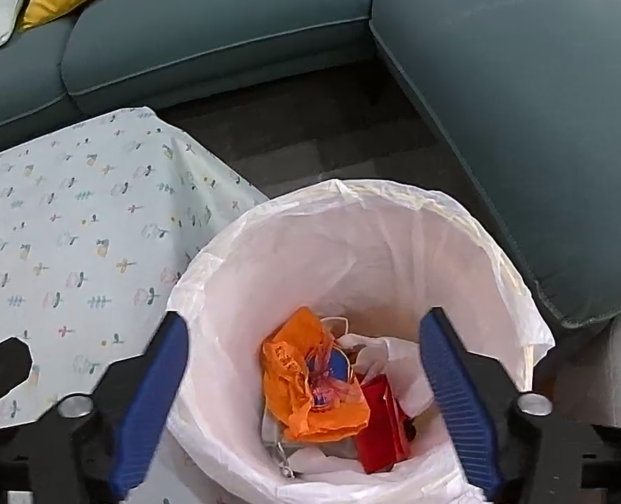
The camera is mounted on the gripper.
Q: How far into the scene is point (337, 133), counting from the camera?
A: 1066 mm
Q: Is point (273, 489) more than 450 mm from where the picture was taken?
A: no
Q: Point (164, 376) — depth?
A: 101 mm
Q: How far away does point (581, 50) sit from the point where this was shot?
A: 530 mm
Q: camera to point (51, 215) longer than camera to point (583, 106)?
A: no
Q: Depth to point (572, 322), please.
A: 432 mm
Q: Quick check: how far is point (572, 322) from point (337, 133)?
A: 774 mm
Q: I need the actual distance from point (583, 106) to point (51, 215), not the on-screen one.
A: 656 mm
